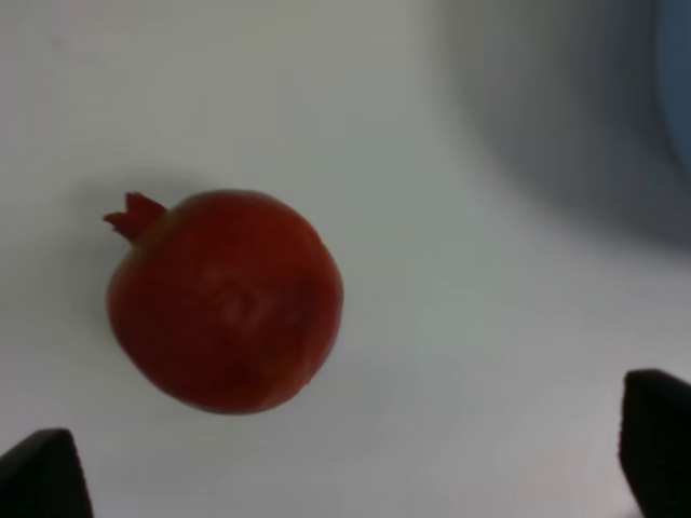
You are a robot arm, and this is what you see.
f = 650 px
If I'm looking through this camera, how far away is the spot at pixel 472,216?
23.8 centimetres

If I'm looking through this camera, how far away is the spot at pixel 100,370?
22.6 centimetres

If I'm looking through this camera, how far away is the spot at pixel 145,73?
23.6 centimetres

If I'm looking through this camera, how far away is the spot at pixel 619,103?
24.6 centimetres

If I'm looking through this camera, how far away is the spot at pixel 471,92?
24.2 centimetres

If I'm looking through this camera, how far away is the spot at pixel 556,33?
24.8 centimetres

